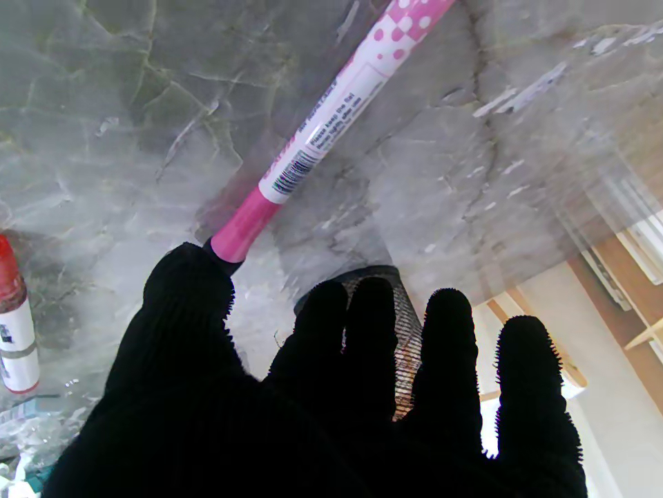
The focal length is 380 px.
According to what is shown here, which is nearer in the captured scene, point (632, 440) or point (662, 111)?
point (662, 111)

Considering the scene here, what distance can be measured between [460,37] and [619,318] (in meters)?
0.40

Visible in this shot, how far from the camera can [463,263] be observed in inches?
12.12

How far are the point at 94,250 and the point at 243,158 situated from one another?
0.222 feet

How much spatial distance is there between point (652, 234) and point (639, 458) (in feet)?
0.73

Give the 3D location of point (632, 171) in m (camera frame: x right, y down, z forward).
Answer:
(0.213, -0.055, 0.253)

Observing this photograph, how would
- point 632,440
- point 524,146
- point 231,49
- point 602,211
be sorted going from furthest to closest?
point 632,440
point 602,211
point 524,146
point 231,49

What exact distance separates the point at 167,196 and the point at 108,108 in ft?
0.13

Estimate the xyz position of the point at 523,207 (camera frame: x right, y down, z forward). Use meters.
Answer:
(0.128, -0.027, 0.244)

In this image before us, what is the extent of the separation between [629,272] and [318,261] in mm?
369

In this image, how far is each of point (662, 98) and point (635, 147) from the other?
4.9 centimetres

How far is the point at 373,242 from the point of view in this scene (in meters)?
0.22

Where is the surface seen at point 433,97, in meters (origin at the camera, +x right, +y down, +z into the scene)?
(0.036, -0.053, 0.130)

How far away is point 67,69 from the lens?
0.286ft

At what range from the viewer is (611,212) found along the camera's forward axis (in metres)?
0.32

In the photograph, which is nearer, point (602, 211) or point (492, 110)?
point (492, 110)

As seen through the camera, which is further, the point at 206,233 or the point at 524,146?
the point at 524,146

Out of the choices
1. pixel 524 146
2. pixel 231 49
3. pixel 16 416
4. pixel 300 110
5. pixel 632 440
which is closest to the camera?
pixel 231 49

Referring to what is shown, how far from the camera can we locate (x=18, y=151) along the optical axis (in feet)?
0.33

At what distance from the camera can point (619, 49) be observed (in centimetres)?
13.9

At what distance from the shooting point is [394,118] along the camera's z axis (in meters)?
0.13

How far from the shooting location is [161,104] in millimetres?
102

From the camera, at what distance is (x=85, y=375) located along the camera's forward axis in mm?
247
